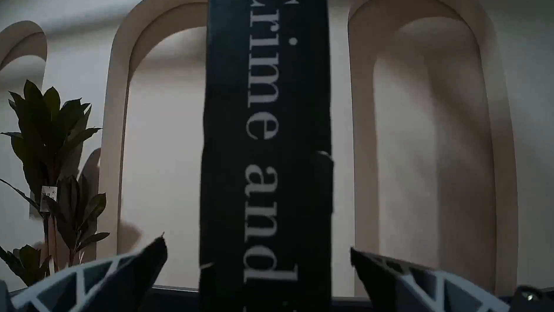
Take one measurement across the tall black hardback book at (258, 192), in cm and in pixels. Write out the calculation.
Real size ≈ 4.1 cm
Edge pixels: (200, 191), (332, 194)
Size in pixels = √((332 − 200)² + (194 − 191)²) = 132 px
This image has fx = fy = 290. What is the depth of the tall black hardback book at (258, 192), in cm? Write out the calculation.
Distance = focal length × real size / size in pixels = 290 × 4.1 / 132 = 9.0 cm
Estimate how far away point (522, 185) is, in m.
1.163
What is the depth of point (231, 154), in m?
0.092
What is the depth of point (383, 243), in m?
1.417
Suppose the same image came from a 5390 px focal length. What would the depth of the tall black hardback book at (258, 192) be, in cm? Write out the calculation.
Distance = focal length × real size / size in pixels = 5390 × 4.1 / 132 = 167.4 cm
